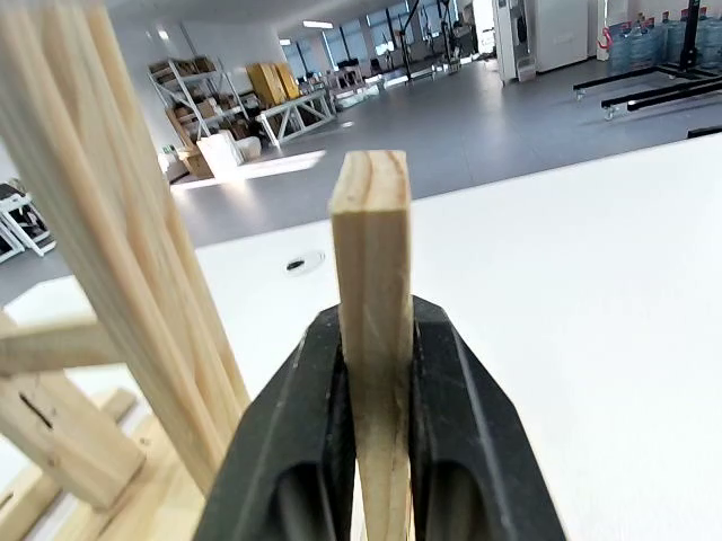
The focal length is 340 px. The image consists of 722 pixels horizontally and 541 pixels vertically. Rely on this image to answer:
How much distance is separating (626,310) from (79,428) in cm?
37.8

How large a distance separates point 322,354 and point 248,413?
0.02 metres

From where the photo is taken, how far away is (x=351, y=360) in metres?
0.07

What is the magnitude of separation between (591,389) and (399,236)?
0.714 ft

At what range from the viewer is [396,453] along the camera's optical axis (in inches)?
3.16

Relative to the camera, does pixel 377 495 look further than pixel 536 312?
No

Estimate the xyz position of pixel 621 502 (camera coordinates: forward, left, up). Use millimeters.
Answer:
(167, -120, -106)

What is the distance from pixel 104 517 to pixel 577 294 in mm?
375

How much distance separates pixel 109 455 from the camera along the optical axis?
0.730 feet

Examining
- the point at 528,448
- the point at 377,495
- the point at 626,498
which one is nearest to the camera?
the point at 528,448

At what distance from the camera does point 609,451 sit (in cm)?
18.7

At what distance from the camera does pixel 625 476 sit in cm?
17.6

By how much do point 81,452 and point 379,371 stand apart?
245mm

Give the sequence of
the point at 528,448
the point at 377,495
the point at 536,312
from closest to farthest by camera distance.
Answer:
the point at 528,448 < the point at 377,495 < the point at 536,312

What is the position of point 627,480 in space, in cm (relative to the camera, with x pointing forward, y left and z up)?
(17.4, -12.8, -9.9)

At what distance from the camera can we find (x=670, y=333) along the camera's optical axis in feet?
0.76

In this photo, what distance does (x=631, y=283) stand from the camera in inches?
10.85

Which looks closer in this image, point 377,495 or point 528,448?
point 528,448

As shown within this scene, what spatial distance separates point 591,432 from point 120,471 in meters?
0.30

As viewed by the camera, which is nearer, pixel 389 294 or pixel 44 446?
pixel 389 294

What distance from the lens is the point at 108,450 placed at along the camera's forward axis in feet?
0.73

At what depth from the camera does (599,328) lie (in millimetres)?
251

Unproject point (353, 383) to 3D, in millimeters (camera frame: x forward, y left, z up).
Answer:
(67, 4, -19)
